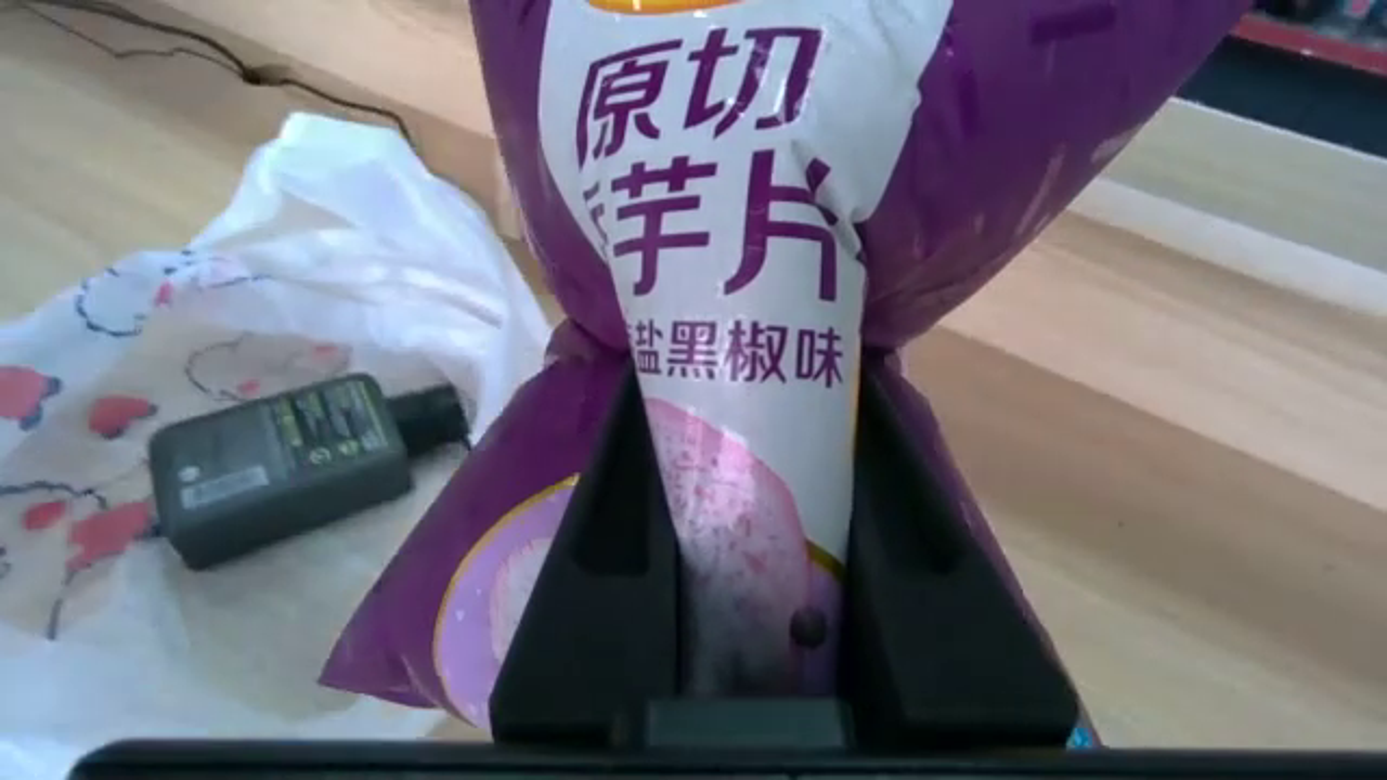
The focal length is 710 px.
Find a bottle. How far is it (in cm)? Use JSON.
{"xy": [282, 460], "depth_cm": 31.4}
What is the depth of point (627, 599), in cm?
7.3
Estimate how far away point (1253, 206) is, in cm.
30.7
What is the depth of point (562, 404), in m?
0.121
